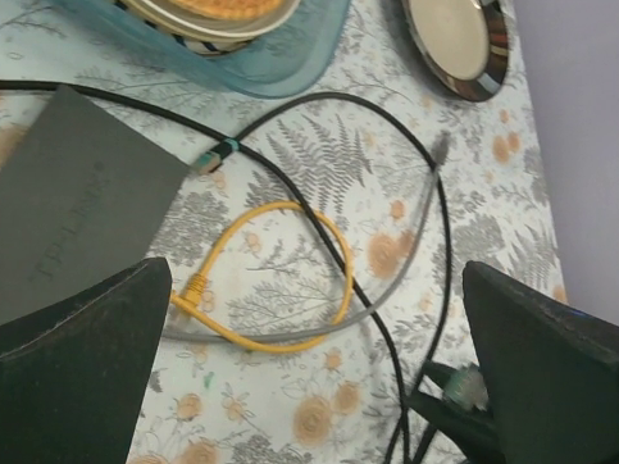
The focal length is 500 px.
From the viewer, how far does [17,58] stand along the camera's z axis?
324 millimetres

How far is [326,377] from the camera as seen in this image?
450 mm

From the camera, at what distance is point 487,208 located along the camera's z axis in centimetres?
63.6

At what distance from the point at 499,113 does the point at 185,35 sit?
0.49m

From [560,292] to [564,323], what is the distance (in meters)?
0.71

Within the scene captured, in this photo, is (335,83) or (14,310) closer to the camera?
(14,310)

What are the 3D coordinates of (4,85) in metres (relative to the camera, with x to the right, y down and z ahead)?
(-0.190, -0.091, 0.310)

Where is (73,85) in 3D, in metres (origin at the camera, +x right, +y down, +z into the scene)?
(-0.159, -0.099, 0.336)

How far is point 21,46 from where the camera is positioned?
1.072 feet

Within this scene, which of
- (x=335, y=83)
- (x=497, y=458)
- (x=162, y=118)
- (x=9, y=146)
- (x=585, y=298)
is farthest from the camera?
(x=585, y=298)

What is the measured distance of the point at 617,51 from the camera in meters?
0.68

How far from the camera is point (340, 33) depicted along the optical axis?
39.5 cm

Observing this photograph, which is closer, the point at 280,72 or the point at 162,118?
the point at 162,118

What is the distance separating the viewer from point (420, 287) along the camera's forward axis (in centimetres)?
54.0

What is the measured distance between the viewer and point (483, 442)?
0.593 ft

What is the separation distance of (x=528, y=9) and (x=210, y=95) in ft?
2.00

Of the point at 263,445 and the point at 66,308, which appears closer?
the point at 66,308

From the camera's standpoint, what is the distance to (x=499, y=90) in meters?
0.64

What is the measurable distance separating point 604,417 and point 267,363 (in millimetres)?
355

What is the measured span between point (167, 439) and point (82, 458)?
283 millimetres

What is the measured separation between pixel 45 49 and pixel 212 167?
0.454ft

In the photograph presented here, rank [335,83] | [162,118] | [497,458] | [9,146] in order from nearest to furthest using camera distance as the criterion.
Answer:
[497,458] → [9,146] → [162,118] → [335,83]

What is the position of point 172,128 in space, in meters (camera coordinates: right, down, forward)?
(-0.106, -0.080, 0.386)
